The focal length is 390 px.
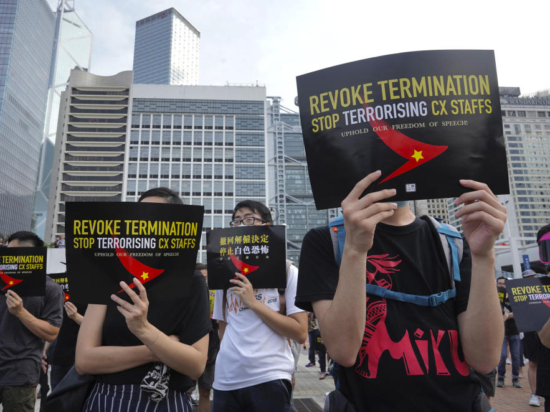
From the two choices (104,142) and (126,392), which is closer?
(126,392)

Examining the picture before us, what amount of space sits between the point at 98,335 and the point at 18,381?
2.19 metres

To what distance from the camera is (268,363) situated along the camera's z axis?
8.90ft

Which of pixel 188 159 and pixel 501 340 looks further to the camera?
pixel 188 159

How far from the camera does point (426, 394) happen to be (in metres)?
1.34

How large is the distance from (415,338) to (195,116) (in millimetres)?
80719

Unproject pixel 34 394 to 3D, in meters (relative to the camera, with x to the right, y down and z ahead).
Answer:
(-2.18, 1.72, 3.56)

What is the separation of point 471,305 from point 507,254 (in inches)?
2069

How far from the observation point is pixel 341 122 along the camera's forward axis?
1.38 meters

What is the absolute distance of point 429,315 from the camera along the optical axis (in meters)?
1.45

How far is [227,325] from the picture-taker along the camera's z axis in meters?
3.19

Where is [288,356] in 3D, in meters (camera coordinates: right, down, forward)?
(0.10, 1.11, 2.86)

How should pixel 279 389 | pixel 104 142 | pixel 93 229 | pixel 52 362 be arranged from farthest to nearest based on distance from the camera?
pixel 104 142 > pixel 52 362 > pixel 279 389 > pixel 93 229

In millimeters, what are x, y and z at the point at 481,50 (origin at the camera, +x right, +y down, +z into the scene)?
(727, -548, 1361)

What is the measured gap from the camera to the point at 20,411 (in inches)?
133

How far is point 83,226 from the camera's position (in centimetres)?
164

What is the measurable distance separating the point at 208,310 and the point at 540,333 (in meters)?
2.23

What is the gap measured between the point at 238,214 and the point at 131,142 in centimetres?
7924

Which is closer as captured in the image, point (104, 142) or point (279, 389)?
point (279, 389)

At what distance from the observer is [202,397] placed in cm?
493

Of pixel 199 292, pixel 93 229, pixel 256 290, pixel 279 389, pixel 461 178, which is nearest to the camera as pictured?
pixel 461 178

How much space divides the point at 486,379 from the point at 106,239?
1703 millimetres

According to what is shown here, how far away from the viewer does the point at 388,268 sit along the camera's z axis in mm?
1519
